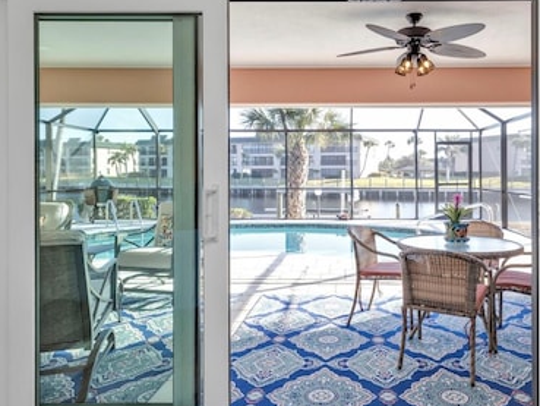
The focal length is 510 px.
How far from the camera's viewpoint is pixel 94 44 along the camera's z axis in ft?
8.15

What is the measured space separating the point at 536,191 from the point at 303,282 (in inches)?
155

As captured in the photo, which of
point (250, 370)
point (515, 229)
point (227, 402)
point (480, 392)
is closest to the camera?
point (227, 402)

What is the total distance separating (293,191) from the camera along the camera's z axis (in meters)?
10.1

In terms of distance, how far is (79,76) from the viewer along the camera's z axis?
7.98ft

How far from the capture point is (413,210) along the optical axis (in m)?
9.84

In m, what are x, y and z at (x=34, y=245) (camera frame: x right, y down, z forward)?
(-1.05, 0.19, 2.48)

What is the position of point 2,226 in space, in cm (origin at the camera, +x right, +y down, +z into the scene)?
(-121, 11, 254)

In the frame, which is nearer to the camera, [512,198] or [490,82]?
[490,82]

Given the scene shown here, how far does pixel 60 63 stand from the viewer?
249 centimetres

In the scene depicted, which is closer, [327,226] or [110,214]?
[110,214]

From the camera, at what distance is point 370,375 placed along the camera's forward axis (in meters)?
3.11

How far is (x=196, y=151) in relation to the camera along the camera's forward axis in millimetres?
2378

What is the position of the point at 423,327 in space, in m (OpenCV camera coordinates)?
(1.23, 1.00, 3.99)

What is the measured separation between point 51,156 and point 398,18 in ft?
10.7

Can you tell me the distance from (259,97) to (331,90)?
0.90m

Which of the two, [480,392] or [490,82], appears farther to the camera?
[490,82]

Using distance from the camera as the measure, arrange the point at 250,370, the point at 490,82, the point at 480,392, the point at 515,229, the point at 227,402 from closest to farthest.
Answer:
the point at 227,402, the point at 480,392, the point at 250,370, the point at 490,82, the point at 515,229

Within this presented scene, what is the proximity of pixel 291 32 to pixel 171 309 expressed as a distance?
3.34 meters

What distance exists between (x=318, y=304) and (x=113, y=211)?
9.21ft

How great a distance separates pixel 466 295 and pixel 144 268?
5.86ft

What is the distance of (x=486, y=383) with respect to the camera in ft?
9.54

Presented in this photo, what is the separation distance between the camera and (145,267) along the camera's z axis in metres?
2.47
